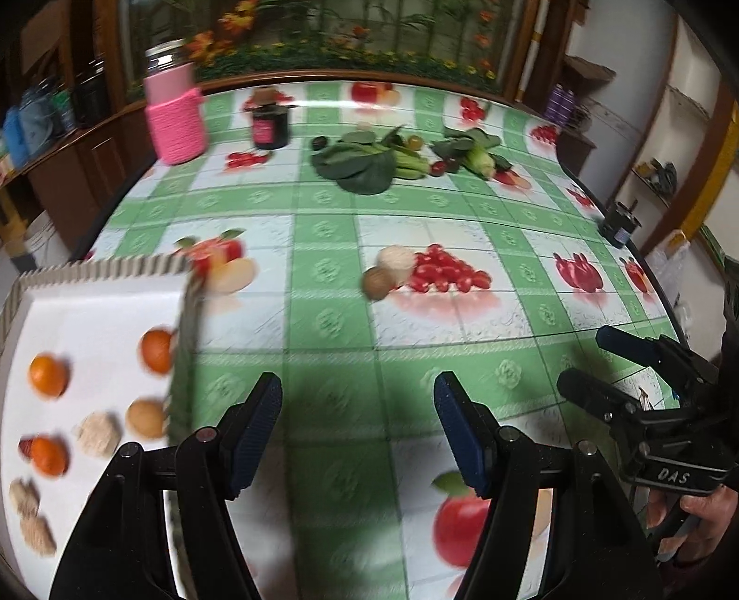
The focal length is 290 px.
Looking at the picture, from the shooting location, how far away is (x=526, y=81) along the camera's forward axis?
1.064 meters

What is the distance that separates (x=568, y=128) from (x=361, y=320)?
167.2 centimetres

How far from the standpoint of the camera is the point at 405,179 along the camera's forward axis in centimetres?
32.9

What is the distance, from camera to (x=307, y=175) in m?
0.307

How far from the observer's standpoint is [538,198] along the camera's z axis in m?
0.370

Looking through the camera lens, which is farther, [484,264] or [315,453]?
[484,264]

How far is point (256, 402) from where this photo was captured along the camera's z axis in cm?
8.9

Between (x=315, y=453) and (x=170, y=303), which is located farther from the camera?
(x=170, y=303)

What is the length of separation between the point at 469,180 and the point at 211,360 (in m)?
0.370

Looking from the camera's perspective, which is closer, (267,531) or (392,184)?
(267,531)

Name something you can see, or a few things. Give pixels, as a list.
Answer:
- white tray (91, 323)

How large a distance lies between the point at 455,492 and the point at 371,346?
0.362 ft

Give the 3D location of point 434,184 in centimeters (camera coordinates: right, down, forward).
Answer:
(8.2, -14.2, 33.1)

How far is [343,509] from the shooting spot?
125 mm

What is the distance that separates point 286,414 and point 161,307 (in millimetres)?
127

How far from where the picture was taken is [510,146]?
0.483 metres

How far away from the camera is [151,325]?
166mm

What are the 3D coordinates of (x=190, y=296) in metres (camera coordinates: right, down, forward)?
(-0.117, -0.003, 0.163)
